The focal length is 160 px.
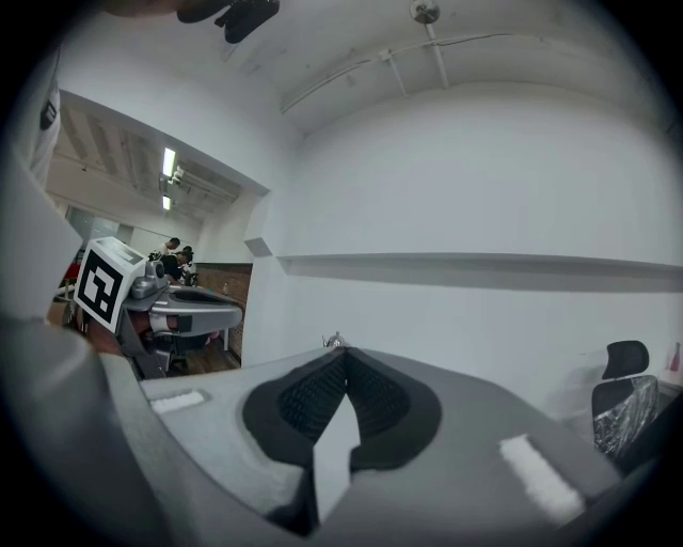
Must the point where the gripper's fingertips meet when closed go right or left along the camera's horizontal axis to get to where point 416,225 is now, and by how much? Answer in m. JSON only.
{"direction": "right", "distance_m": 0.363}

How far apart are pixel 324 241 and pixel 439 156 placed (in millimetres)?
878

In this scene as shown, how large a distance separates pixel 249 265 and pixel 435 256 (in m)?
2.044

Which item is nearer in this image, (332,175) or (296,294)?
(332,175)

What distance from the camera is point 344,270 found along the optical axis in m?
1.103

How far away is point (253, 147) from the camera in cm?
112.3

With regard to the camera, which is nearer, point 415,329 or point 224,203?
point 415,329

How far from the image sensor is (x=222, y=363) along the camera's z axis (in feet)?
5.217

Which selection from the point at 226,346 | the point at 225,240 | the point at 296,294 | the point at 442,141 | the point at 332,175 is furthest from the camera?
the point at 225,240

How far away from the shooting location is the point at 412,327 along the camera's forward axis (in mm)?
795

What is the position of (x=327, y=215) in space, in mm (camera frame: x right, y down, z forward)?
(-126, -381, 1094)

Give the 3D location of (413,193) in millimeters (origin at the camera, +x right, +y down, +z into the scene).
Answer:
(370, -408, 784)

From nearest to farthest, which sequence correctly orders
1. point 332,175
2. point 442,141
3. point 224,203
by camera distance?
point 442,141 → point 332,175 → point 224,203

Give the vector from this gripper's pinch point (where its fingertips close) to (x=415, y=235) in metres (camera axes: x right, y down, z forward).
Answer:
(0.352, -0.219, 0.633)

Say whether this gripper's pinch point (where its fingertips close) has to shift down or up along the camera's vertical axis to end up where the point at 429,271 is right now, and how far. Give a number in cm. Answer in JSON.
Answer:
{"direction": "up", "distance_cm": 4.0}

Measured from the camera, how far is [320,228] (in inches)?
43.38

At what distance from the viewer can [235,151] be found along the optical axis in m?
0.995

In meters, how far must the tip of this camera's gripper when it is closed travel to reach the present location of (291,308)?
1.323

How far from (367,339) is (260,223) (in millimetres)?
1262

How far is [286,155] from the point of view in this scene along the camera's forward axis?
143.7 centimetres

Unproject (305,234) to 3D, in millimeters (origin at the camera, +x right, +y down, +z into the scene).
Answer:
(-296, -263, 1176)

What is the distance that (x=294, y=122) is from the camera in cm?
140.7

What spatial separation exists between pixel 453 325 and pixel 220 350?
2.791 metres

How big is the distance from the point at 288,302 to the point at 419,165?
140.9cm

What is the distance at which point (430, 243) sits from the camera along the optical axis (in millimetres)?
694

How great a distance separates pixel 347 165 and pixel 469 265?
3.485 ft

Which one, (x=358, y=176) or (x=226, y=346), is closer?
(x=358, y=176)
